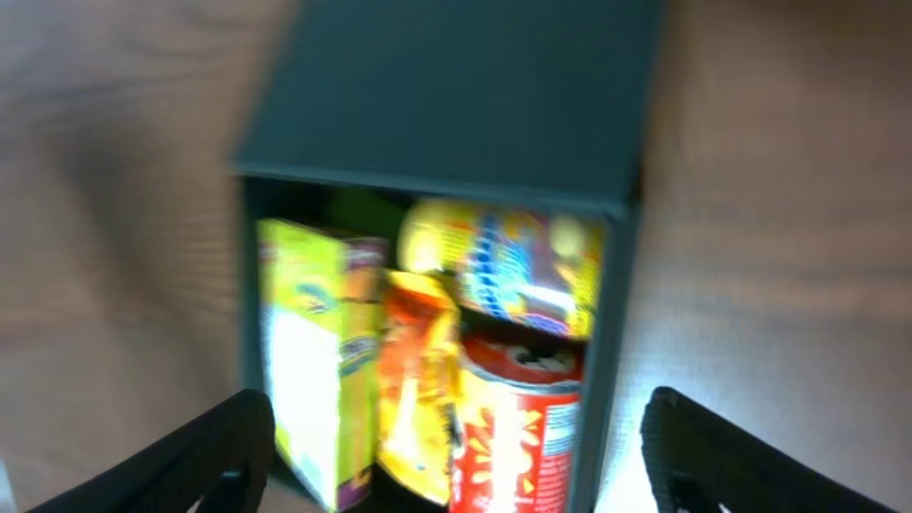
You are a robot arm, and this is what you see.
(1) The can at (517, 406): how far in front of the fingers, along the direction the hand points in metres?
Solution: 0.080 m.
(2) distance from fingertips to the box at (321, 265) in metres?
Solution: 0.153 m.
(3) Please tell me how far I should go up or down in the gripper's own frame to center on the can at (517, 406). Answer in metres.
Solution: Down by 0.069 m.
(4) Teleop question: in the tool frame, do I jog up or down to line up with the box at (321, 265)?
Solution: Down.
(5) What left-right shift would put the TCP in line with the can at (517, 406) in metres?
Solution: Right by 0.028 m.
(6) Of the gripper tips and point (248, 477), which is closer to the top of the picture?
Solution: The gripper tips.
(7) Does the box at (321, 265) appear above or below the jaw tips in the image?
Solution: Above.
